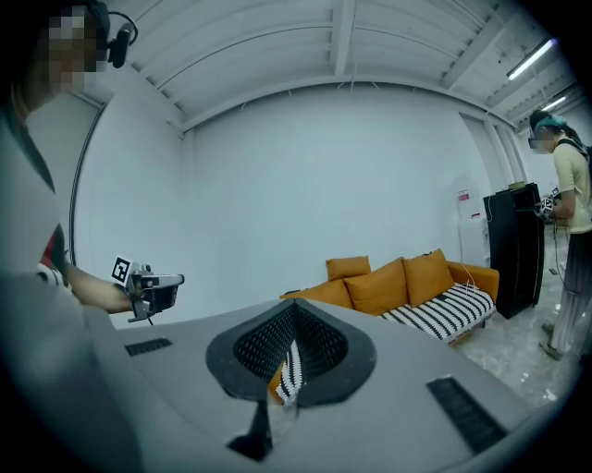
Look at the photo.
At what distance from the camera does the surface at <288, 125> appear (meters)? 1.21
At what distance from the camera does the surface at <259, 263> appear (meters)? 1.20
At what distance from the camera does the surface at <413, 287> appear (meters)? 0.82
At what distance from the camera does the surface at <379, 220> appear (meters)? 1.13
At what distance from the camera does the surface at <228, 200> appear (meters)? 1.24
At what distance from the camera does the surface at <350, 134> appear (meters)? 1.17
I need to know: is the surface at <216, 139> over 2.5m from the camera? No.
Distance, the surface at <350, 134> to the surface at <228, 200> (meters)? 1.35
